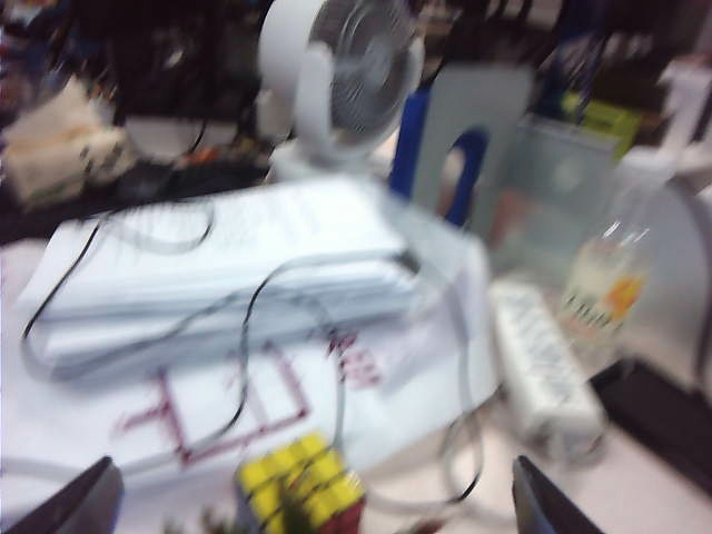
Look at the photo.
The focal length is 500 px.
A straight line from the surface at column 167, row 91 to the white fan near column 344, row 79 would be 18.1 inches long.
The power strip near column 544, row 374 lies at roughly 16.6 inches from the camera.
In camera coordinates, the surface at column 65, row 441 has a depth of 13.7 inches.
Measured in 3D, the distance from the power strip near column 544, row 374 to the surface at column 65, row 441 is 14.3 inches.
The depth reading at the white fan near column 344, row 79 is 27.4 inches.
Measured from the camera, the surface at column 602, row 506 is 14.5 inches away.
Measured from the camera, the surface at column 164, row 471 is 13.2 inches away.
